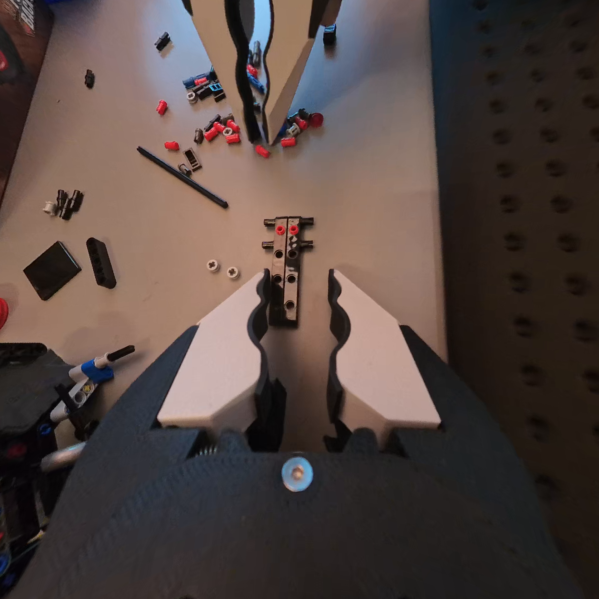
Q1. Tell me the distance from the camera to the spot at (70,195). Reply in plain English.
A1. 0.199 metres.

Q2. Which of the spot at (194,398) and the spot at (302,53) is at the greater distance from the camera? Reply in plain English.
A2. The spot at (302,53) is the more distant one.

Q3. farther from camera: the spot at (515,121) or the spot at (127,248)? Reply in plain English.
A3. The spot at (127,248).

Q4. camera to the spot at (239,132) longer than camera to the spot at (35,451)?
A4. yes

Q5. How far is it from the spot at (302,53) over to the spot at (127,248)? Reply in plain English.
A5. Just about 0.163 metres.

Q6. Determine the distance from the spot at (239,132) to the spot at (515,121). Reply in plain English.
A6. Around 0.178 metres.

